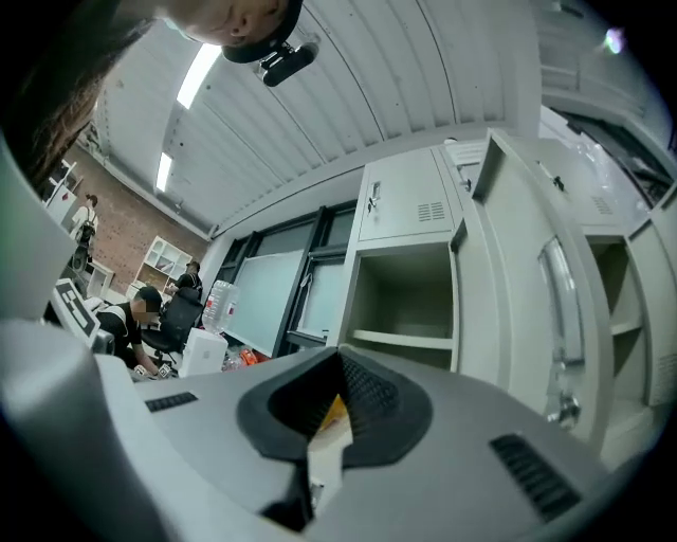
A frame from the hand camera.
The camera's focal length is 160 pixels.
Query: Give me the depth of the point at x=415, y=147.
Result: approx. 107.3 cm
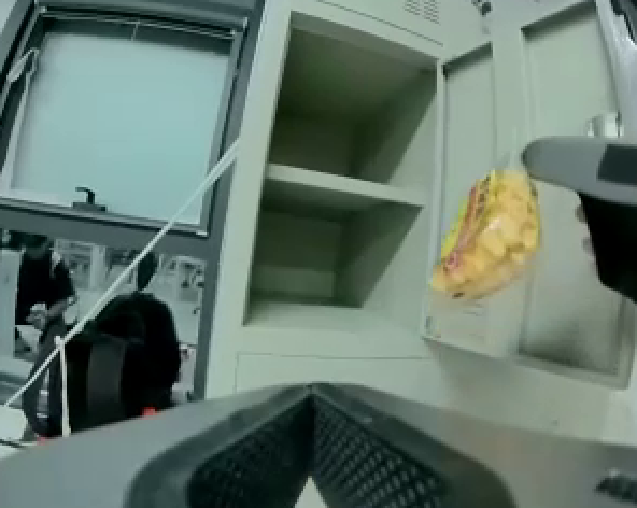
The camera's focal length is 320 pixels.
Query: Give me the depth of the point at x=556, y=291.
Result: approx. 28.6 cm
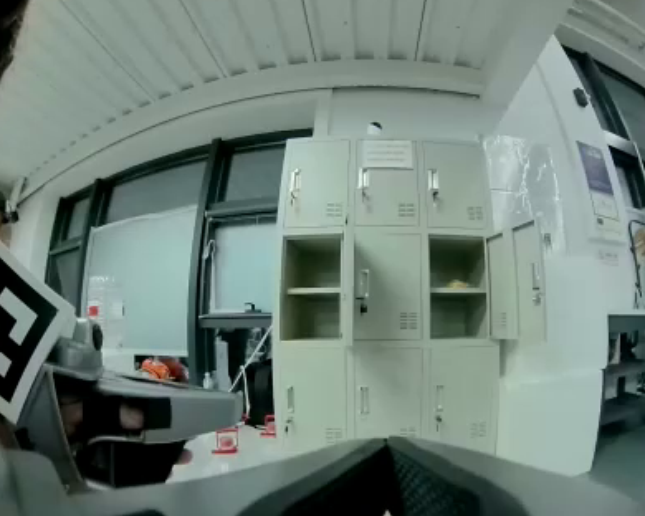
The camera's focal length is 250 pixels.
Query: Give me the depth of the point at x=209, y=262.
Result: approx. 192.2 cm
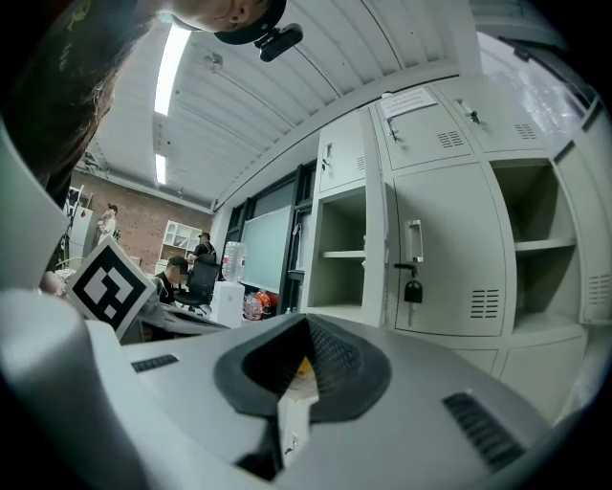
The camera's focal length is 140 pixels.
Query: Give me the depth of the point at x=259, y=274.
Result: approx. 212.1 cm
